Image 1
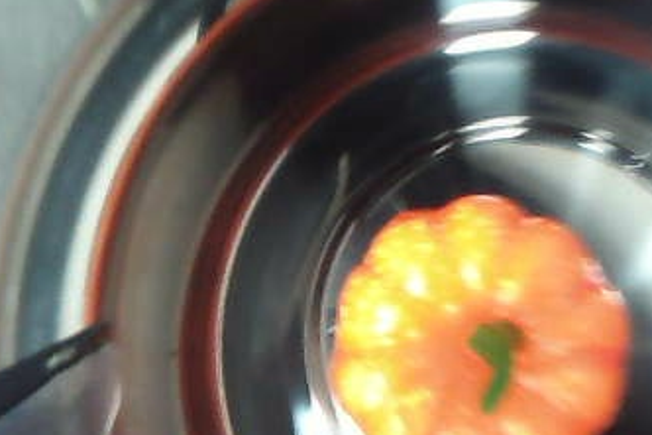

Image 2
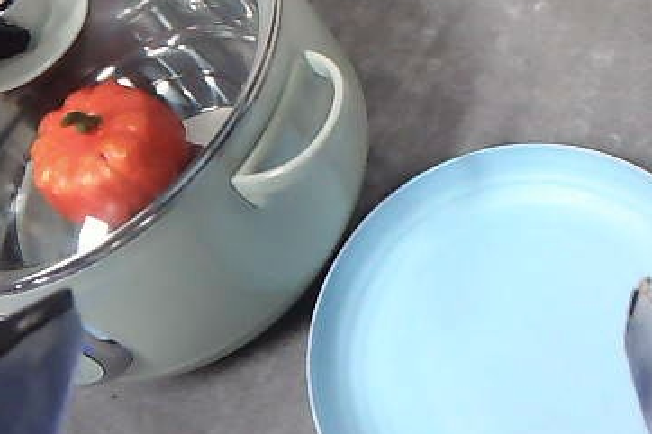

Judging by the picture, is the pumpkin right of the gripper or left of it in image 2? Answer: Left.
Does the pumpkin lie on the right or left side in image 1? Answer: Right.
